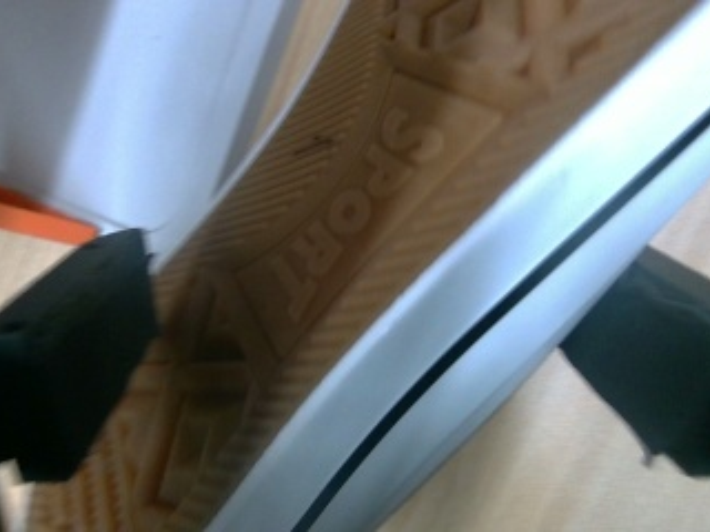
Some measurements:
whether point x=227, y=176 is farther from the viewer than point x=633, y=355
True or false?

True.

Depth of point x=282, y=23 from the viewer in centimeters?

That's 13.7cm.

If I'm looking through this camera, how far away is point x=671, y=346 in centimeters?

Estimated at 7.1cm.

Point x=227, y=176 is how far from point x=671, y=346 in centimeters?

~11.3cm

